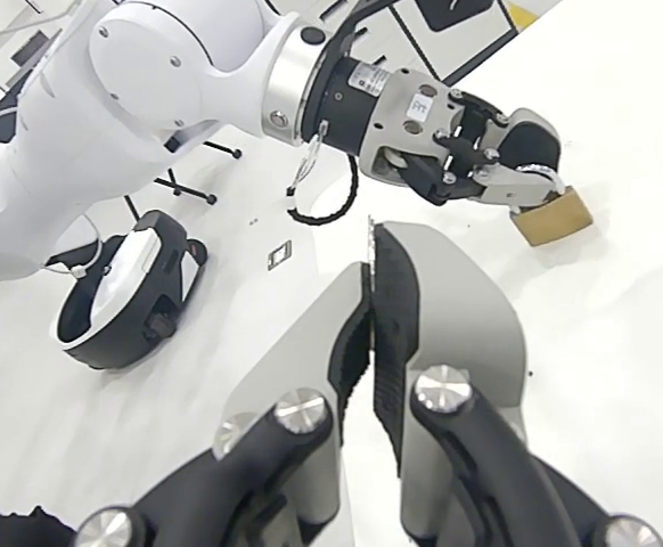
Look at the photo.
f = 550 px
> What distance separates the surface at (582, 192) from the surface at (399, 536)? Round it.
about 10 inches
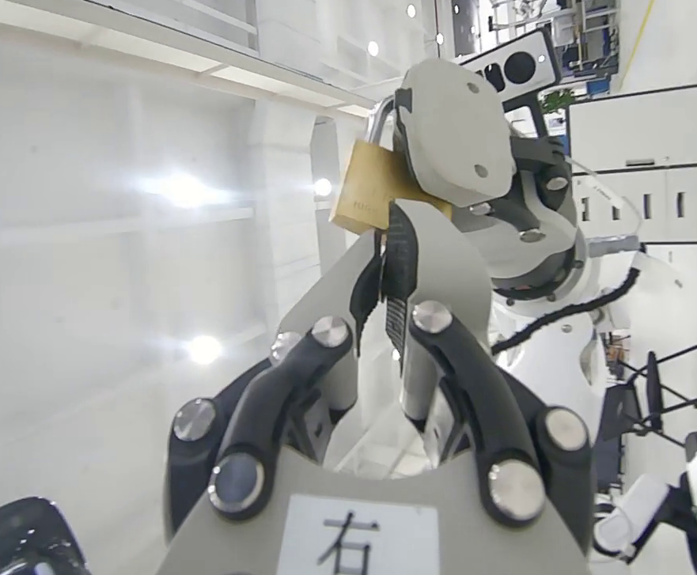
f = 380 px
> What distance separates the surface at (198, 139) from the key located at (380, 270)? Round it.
about 141 inches
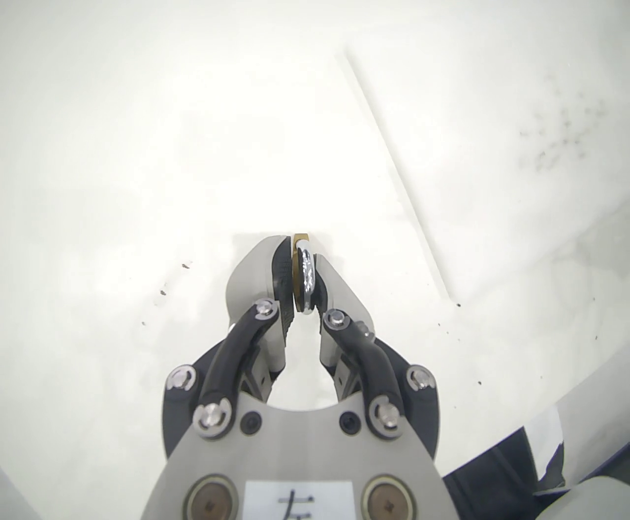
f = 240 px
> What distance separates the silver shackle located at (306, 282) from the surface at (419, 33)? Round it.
about 8 inches
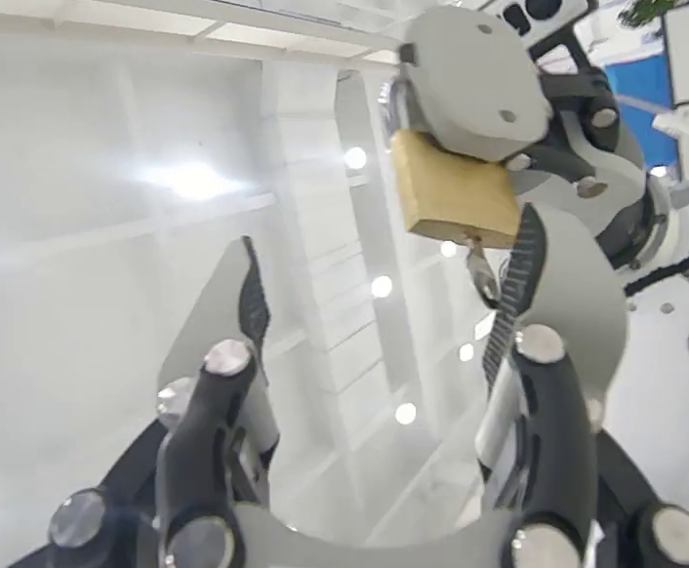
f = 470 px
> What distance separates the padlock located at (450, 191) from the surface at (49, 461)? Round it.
about 125 inches
